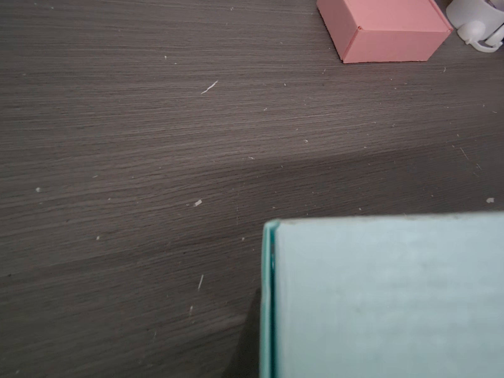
L/R offset to the pink cardboard box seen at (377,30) from the tips? Use centimetres. Round it.
Right by 12 centimetres
Need depth of the pink cardboard box from the camera. Use centimetres. Round it.
Around 25 centimetres
How far above or below the gripper's pointing line is the pink cardboard box in the wrist camera image? Use centimetres. Round it.
Up by 12 centimetres
